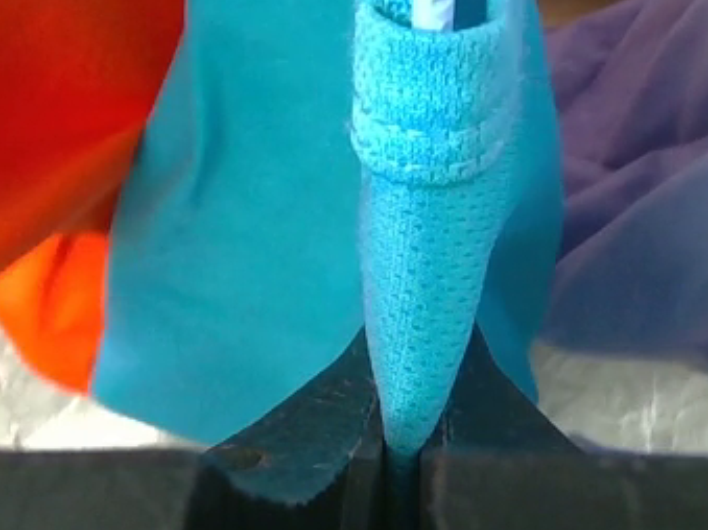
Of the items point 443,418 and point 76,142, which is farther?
point 76,142

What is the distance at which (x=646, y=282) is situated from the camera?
0.345 meters

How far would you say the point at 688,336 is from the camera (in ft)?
1.023

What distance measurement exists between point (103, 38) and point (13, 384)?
27.2cm

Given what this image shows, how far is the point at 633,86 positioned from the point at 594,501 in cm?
48.1

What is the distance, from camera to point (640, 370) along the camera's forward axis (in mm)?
514

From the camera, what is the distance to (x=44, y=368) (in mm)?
524

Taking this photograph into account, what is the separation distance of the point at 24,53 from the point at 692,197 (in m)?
0.273

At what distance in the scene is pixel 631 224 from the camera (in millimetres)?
367

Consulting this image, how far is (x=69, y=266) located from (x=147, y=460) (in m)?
0.474

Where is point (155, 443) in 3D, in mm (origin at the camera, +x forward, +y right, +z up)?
(530, -120, -109)

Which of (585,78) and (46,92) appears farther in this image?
(585,78)

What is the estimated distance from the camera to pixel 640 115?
451 mm

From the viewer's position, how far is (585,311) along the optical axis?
39.9 centimetres

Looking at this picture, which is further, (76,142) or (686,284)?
(76,142)

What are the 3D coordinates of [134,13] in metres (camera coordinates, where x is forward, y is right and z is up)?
(0.377, -0.098, 0.114)

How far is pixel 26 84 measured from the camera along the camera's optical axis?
35.7cm
